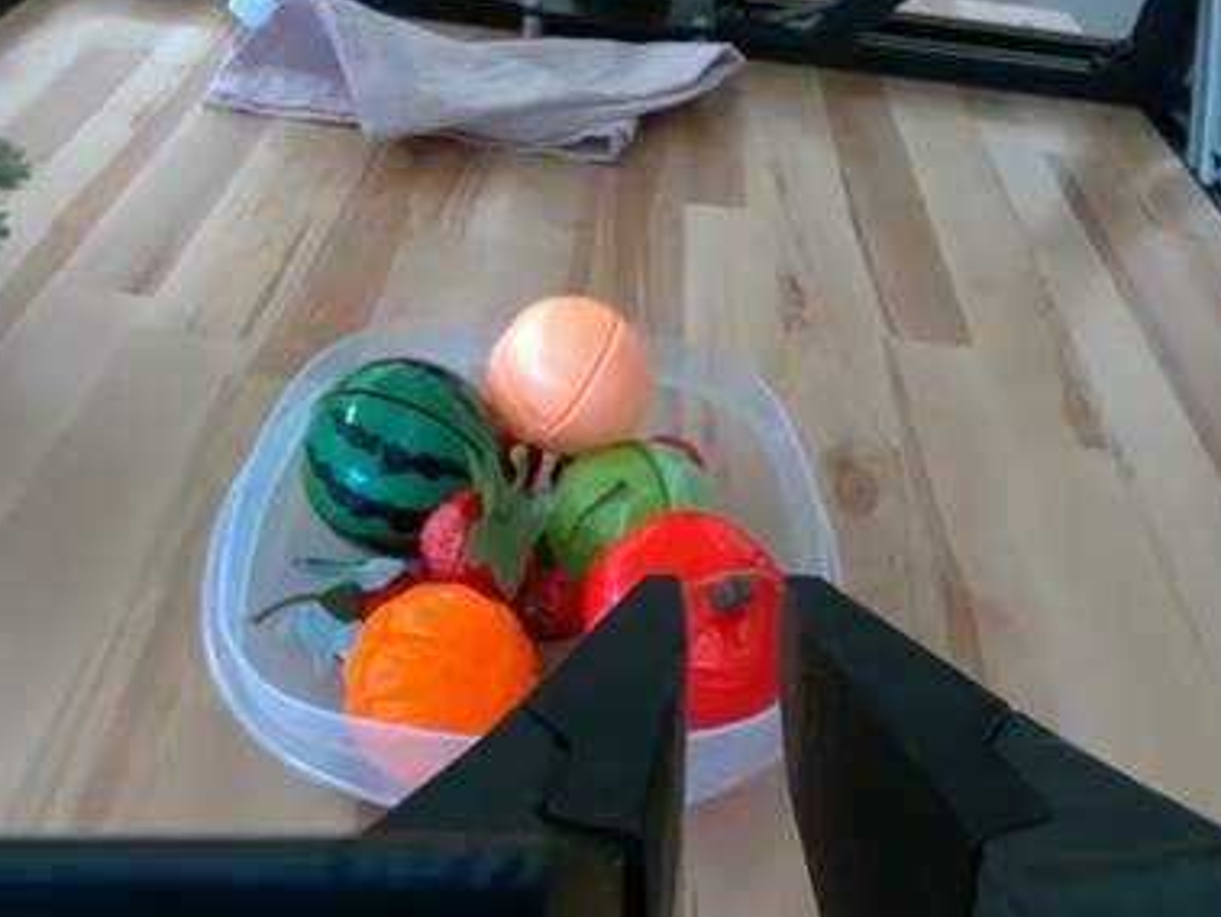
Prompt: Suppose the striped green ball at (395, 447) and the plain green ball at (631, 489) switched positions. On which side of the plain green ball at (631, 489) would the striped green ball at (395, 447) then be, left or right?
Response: right

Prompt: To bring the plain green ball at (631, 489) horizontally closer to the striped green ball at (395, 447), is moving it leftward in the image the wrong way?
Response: no

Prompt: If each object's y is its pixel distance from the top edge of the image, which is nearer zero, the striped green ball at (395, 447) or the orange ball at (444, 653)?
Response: the striped green ball

